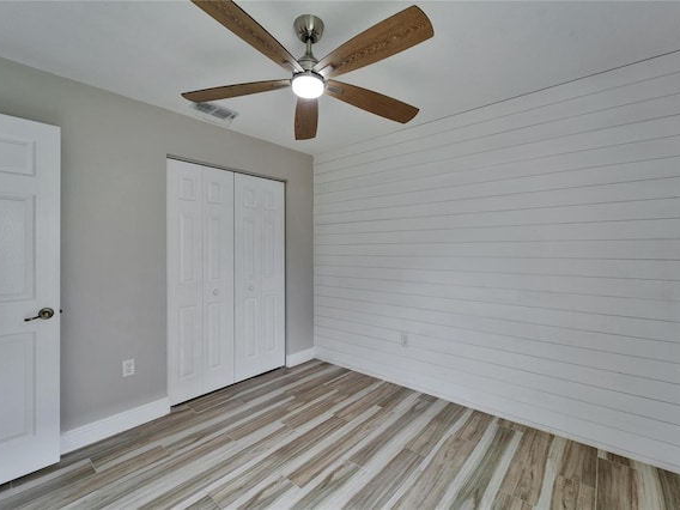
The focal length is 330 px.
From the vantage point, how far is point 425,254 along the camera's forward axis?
9.90 ft

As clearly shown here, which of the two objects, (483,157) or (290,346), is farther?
(290,346)

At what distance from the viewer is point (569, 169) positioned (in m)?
2.25

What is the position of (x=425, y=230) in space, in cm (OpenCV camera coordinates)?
(80, -23, 302)

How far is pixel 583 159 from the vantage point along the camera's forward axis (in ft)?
7.20

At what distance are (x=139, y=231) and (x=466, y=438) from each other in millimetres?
2918

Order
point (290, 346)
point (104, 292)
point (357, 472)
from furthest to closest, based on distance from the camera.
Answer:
1. point (290, 346)
2. point (104, 292)
3. point (357, 472)

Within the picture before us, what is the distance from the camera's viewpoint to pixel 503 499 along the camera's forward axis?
1756 mm

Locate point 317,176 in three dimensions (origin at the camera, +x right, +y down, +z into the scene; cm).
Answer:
(-26, -95, 397)

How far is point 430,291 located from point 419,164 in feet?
3.91

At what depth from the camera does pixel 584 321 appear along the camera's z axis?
7.19 ft

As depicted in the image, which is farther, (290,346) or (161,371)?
(290,346)

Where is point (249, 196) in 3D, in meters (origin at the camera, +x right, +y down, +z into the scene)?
(-0.93, -0.60, 3.38)

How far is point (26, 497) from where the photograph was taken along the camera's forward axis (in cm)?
185

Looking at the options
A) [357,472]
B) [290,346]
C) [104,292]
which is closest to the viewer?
[357,472]

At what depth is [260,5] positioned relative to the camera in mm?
1610

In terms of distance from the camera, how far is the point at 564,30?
175 cm

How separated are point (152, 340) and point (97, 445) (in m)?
0.75

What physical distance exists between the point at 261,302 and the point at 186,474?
1732 millimetres

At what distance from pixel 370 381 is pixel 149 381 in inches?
78.2

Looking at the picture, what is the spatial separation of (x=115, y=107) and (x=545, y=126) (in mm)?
3186

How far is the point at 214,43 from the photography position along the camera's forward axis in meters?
1.91

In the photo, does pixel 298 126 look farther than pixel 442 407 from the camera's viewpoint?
No
